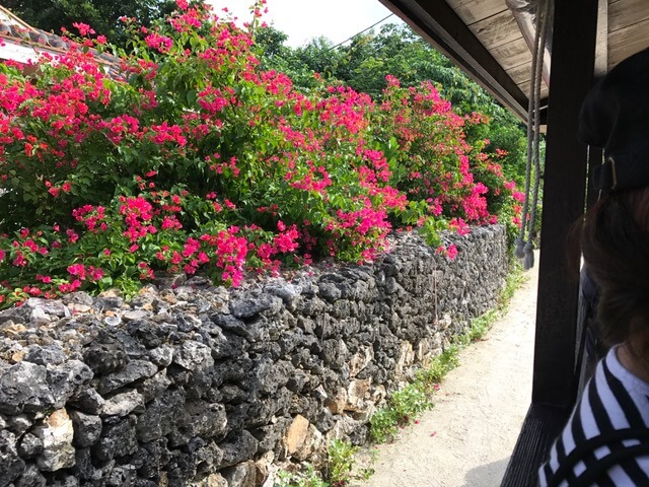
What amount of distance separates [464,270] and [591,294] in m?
5.28

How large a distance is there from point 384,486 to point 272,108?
2648 millimetres

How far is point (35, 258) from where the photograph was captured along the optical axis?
2.59 meters

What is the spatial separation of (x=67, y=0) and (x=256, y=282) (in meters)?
16.5

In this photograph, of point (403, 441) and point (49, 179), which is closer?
point (49, 179)

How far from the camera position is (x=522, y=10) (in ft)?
4.78

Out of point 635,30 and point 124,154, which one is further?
point 124,154

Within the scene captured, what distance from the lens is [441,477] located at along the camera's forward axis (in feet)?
11.3

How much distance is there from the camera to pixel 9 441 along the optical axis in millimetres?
1462

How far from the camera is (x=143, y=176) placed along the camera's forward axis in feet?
10.5

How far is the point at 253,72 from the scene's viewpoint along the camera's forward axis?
343cm

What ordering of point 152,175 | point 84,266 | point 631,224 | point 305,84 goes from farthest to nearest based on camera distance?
1. point 305,84
2. point 152,175
3. point 84,266
4. point 631,224

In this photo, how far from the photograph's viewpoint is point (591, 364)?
1083 millimetres

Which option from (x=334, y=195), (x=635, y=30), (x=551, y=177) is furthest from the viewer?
(x=334, y=195)

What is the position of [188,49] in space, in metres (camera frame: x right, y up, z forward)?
(-0.97, 1.38, 3.51)

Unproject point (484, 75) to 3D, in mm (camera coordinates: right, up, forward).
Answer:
(748, 786, 2318)

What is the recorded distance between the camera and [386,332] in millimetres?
4223

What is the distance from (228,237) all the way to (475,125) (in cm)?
771

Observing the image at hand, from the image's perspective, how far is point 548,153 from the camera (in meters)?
1.40

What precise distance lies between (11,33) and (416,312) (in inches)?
210

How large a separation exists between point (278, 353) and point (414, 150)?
4.69 meters

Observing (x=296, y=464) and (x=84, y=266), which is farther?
(x=296, y=464)

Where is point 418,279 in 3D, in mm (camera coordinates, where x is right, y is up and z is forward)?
(905, -347, 4777)
